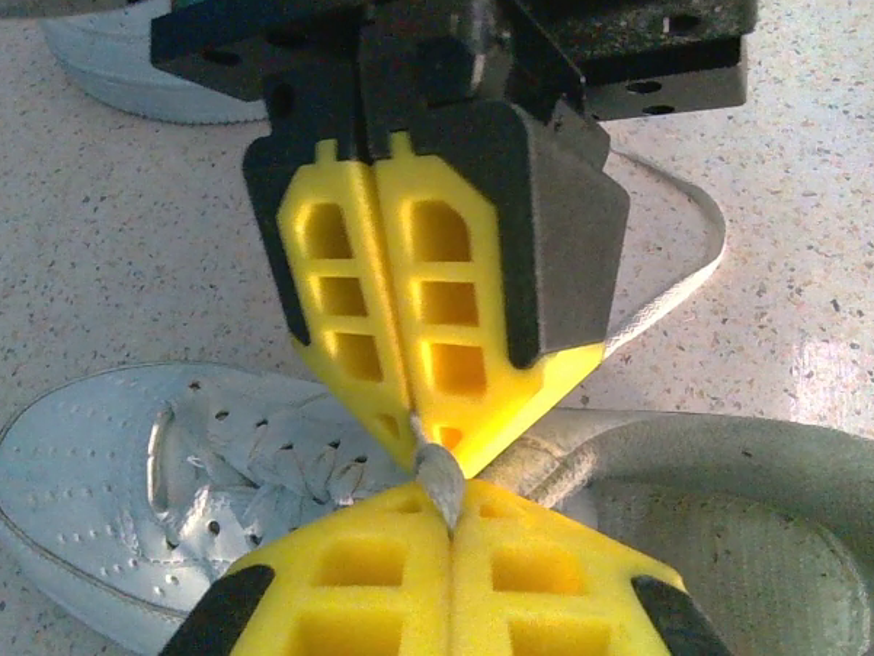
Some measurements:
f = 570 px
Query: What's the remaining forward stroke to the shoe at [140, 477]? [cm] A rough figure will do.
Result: Roughly 5 centimetres ahead of the tips.
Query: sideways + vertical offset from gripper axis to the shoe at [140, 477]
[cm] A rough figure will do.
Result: Shift 9 centimetres to the left and 4 centimetres down.
